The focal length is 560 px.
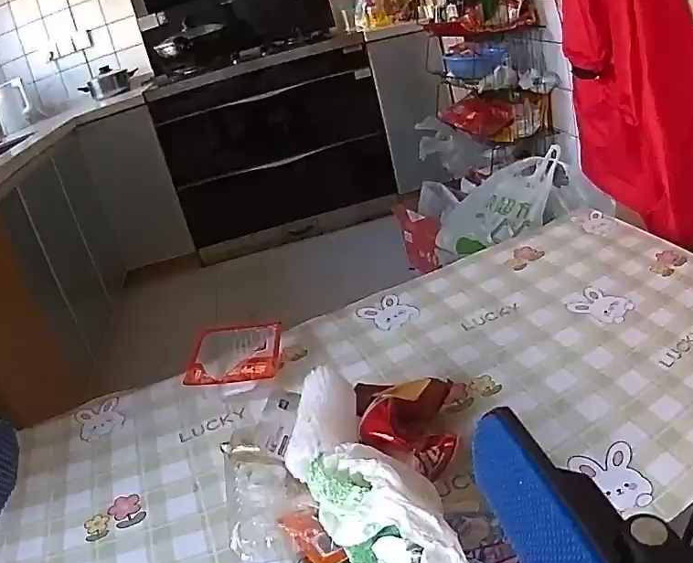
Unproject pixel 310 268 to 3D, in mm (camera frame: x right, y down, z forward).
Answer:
(-141, -52, 2203)

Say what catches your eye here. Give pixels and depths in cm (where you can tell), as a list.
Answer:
- white plastic bag (392, 514): 38.1 cm
- red apron (639, 29): 87.1 cm
- checked cloth (566, 322): 74.9 cm
- crumpled red wrapper (406, 422)
- red plastic tray (234, 355): 77.0 cm
- white foam roll (319, 408): 53.2 cm

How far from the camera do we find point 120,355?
184.8 centimetres

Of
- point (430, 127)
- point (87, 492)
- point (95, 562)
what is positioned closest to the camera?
point (95, 562)

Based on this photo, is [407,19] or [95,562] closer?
[95,562]

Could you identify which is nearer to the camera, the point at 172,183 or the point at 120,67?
the point at 172,183

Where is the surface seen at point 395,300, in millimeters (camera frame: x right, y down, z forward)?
(79, 30, 905)

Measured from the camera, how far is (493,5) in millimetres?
1618

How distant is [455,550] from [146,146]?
210.9 centimetres

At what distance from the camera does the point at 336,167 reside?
2.36m

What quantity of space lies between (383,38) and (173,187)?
106.6 centimetres

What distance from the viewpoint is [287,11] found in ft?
7.97

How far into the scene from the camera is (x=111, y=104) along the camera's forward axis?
201.5 cm

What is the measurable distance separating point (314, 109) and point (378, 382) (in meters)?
1.72

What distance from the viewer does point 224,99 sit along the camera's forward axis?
2129 mm

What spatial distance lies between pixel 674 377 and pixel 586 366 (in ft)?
0.39

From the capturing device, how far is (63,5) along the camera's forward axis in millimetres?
2262

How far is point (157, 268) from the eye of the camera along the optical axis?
94.14 inches
